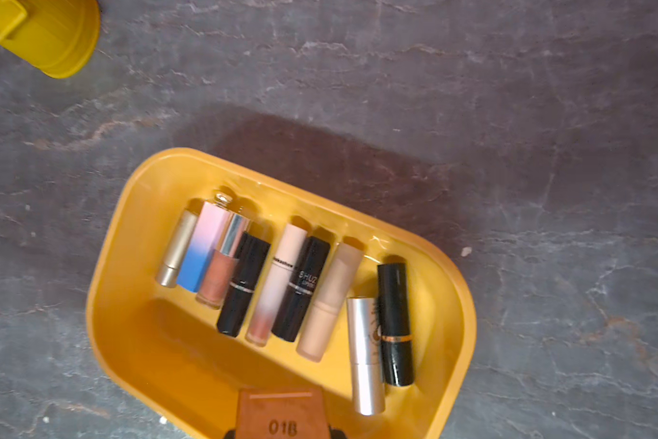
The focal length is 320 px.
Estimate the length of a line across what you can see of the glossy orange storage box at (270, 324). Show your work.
True size ≈ 24.8 cm
Opposite edges: (99, 259), (456, 395)
Size in the image = sqrt((456 - 99)^2 + (395 - 259)^2) = 382 px
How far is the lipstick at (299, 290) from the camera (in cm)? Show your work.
True size ≈ 7.5 cm
Opposite edges: (281, 338), (319, 239)
Size in the image = sqrt((319 - 281)^2 + (338 - 239)^2) = 106 px
Depth = focal length * true size / size in the image = 320 * 7.5 / 106 = 22.6 cm
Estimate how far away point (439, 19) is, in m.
0.240
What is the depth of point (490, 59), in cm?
23.0
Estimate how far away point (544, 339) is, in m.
0.217
